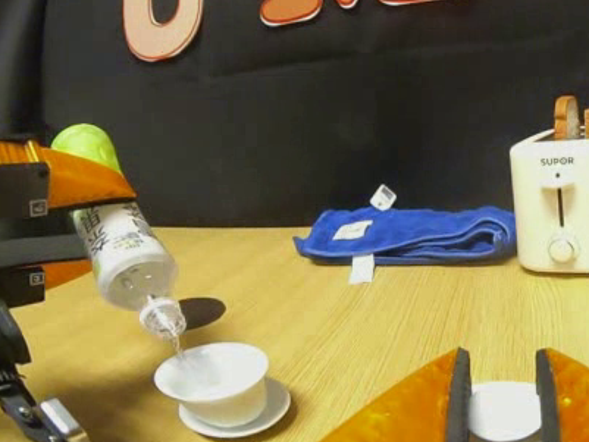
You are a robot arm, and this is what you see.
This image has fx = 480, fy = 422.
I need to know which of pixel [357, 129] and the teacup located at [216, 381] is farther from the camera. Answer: pixel [357, 129]
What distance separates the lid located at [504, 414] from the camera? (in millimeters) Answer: roughly 117 millimeters
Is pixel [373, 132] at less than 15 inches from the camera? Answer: no
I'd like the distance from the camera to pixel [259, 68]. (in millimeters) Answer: roughly 803 millimeters
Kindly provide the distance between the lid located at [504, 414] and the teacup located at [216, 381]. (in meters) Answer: roughly 0.238 meters
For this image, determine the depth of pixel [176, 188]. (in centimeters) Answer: roughly 99.4 centimeters
